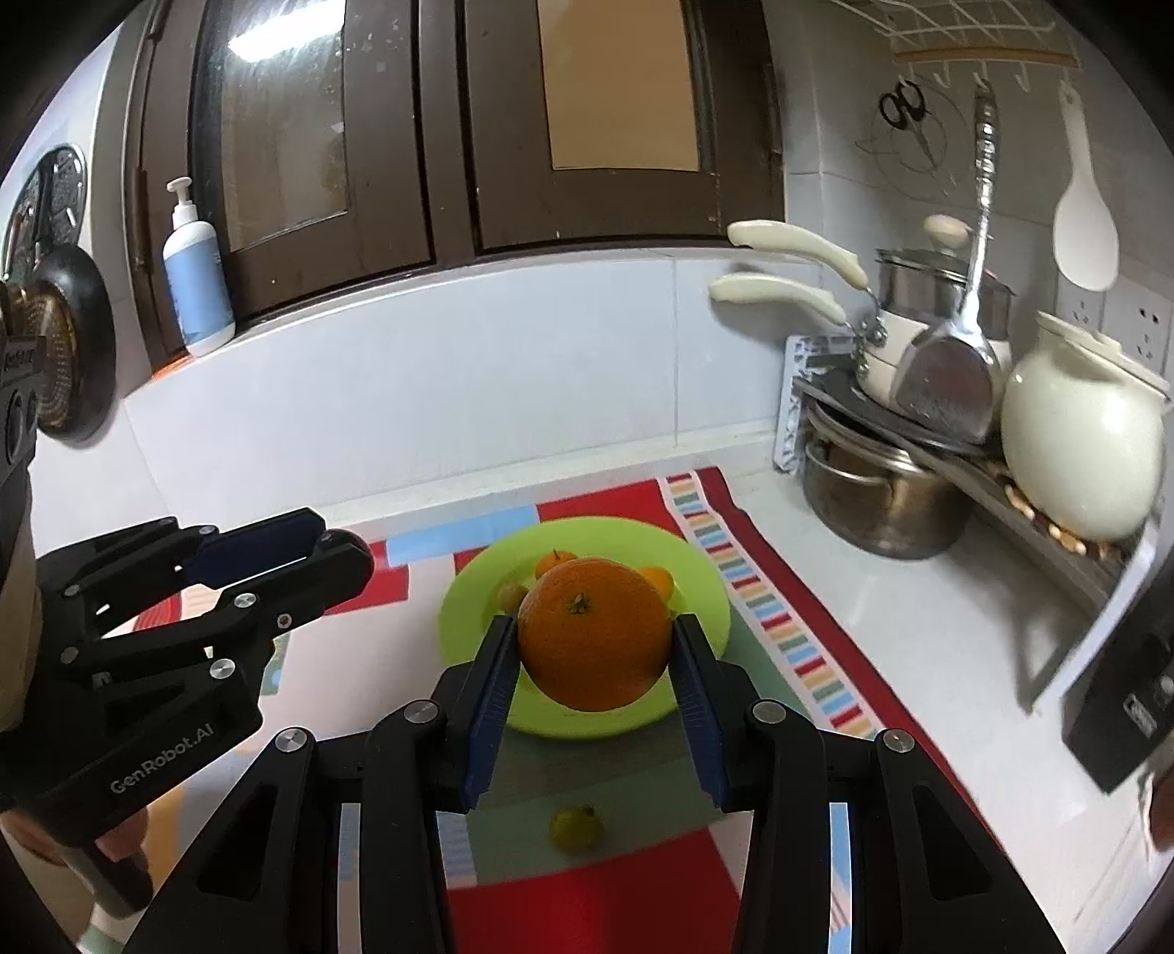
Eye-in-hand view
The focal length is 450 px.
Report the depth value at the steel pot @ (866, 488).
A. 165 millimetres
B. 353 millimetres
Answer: B.
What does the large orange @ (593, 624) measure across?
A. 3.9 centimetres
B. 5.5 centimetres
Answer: A.
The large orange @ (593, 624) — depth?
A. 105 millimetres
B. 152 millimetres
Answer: A.
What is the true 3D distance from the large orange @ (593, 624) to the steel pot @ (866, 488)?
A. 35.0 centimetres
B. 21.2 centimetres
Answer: A.
